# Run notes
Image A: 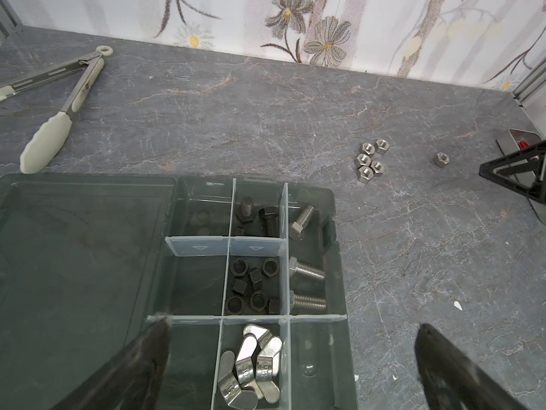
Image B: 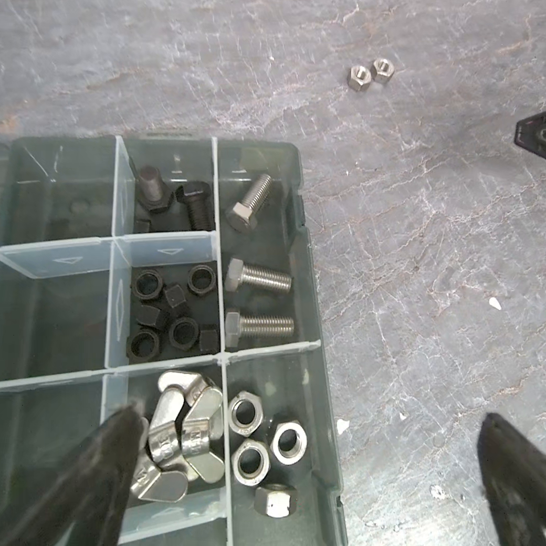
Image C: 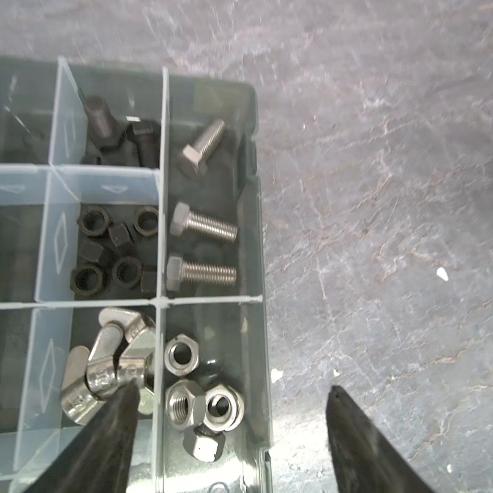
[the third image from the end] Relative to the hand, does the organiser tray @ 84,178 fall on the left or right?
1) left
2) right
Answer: 1
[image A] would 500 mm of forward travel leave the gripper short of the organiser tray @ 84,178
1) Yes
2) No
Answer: 2
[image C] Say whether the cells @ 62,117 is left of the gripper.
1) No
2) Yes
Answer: 2
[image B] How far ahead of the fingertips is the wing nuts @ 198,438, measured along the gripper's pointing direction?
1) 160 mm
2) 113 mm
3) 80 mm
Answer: 3
